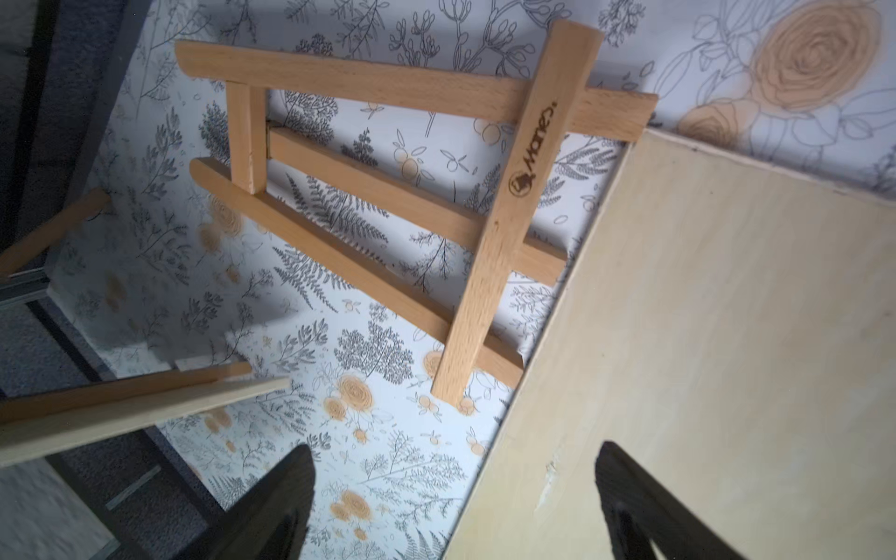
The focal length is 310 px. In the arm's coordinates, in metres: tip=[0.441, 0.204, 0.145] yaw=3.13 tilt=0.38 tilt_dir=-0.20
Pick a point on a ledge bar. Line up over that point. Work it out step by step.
Ledge bar: at (514, 213)
Where the gripper would land: (527, 288)
Offset right in the image ≈ -0.004 m
Offset up in the image ≈ 0.054 m
Image right, in the arm's axes = (cos(yaw), sin(yaw)) = (cos(3.13), sin(3.13)) = (-1.000, 0.012)
Image up, in the arm's axes = (-sin(yaw), cos(yaw)) = (-0.012, -1.000)
Move = offset right * image right + offset up * image up = -0.004 * (-1.000, 0.012) + 0.054 * (-0.012, -1.000) = (0.003, -0.054) m
New position = tip + move = (0.441, 0.204) + (0.003, -0.054) = (0.444, 0.150) m
Length of the move = sqrt(0.003^2 + (-0.054)^2) = 0.054 m
Already lined up (within 0.02 m)? 0.054 >= 0.02, so no
